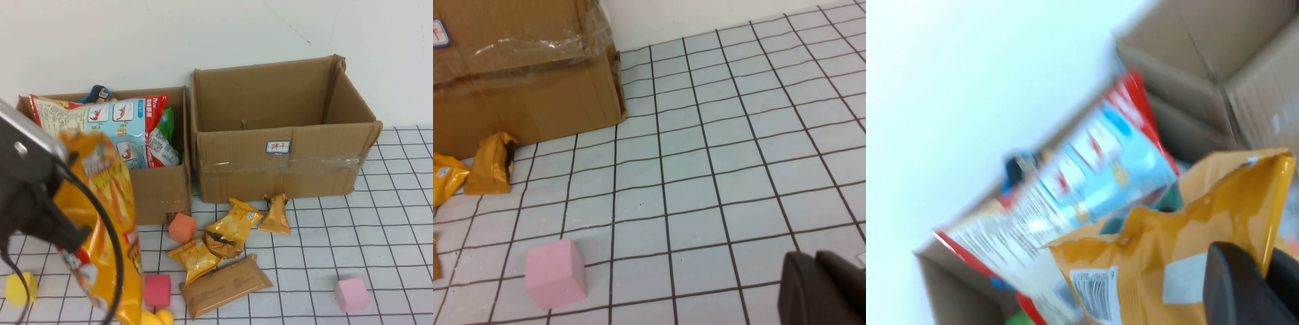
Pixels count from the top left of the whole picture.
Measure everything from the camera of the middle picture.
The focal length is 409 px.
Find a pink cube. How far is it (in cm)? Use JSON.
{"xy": [555, 273], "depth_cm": 32.1}
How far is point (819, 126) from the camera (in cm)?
44.8
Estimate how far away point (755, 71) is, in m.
0.545
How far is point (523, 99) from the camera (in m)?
0.447
